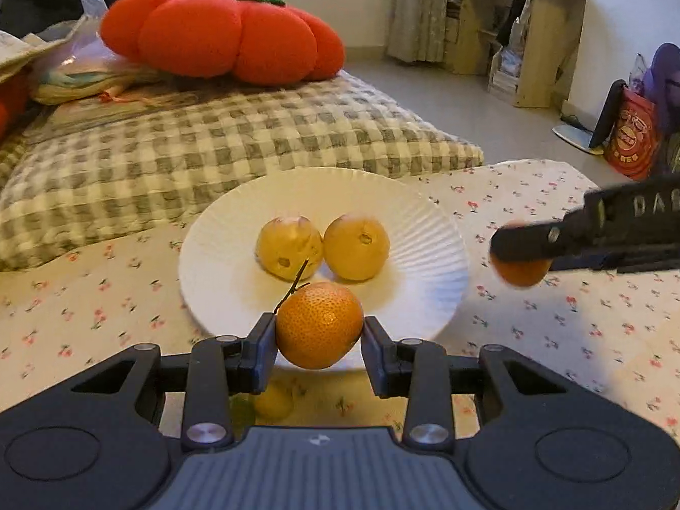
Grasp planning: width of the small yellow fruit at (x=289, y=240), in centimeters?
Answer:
5.0cm.
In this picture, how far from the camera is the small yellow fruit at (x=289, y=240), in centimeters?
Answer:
27.2cm.
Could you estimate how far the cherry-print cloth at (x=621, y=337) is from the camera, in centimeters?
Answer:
24.9cm.
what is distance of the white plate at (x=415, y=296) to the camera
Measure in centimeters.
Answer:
25.9cm.
